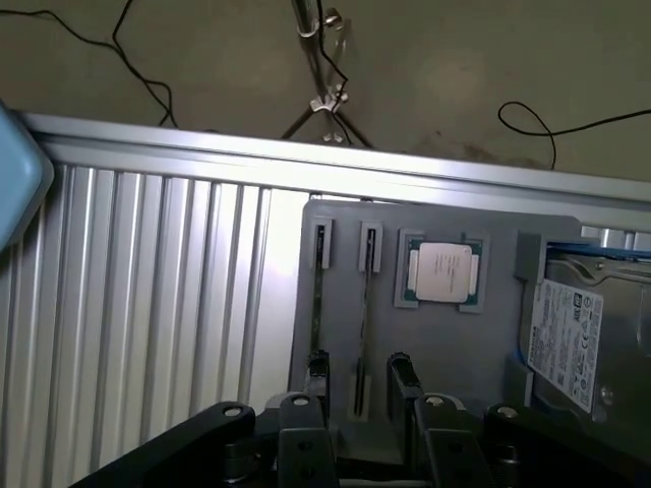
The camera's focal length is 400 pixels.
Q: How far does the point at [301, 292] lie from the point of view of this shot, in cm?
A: The camera is 31 cm from the point at [301, 292].
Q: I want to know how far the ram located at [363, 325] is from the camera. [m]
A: Around 0.30 m.
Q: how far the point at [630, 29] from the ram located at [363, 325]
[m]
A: About 1.34 m, straight-line.
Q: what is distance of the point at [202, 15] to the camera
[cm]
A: About 114 cm.
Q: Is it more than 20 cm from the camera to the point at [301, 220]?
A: Yes.
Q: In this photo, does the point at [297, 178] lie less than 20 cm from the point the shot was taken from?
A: No.
